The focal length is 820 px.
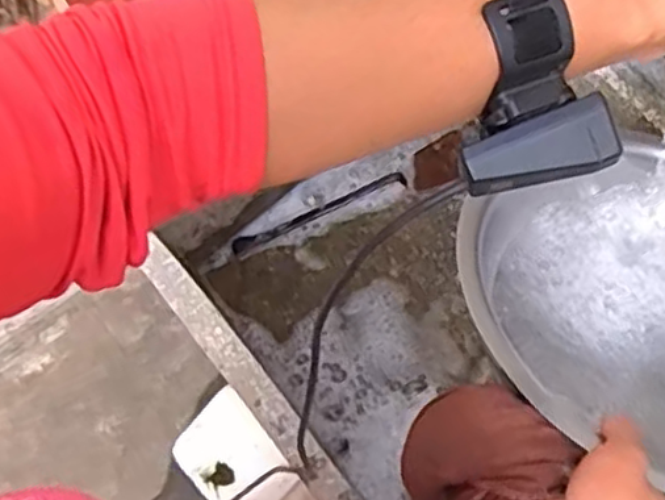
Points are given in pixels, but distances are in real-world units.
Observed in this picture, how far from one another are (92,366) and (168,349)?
141 millimetres

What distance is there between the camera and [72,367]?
5.146 feet

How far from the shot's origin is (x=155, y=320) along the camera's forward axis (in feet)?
5.16

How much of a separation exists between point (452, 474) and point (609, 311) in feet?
0.84

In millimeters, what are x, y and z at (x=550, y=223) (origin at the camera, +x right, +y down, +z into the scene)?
(195, -24, 723)

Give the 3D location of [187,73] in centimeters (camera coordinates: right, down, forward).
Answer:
(-5.5, -6.7, 31.4)

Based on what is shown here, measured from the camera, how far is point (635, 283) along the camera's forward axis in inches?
27.81

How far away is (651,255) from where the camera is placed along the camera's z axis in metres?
0.72

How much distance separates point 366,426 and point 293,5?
0.63 meters

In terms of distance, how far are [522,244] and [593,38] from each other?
0.39m

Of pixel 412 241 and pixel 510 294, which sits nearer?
pixel 510 294

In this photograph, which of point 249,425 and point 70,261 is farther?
point 249,425

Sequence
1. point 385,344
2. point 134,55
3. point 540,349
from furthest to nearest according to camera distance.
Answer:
point 385,344
point 540,349
point 134,55

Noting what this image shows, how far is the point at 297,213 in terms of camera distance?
98.3cm

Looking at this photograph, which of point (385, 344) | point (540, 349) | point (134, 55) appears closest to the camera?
point (134, 55)

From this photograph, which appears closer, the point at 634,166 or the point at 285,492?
the point at 634,166

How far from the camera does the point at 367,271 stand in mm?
946

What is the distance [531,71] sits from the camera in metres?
0.35

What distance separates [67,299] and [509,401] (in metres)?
1.20

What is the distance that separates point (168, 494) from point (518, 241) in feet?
3.23

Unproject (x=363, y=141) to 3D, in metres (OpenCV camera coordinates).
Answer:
(0.013, -0.047, 0.355)

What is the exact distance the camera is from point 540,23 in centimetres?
33.6

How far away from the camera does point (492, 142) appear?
0.35 m
